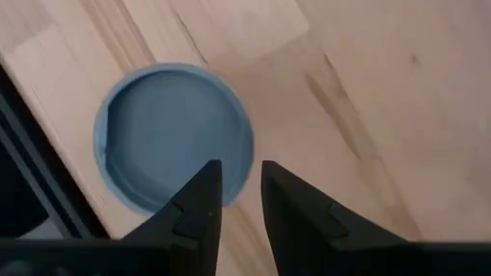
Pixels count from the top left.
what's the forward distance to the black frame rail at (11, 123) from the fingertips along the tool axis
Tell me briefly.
Approximately 105 mm.
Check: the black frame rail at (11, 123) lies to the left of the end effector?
Yes.
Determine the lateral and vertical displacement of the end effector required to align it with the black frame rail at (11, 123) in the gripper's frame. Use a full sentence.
The gripper should go 153 mm to the left and 23 mm down.
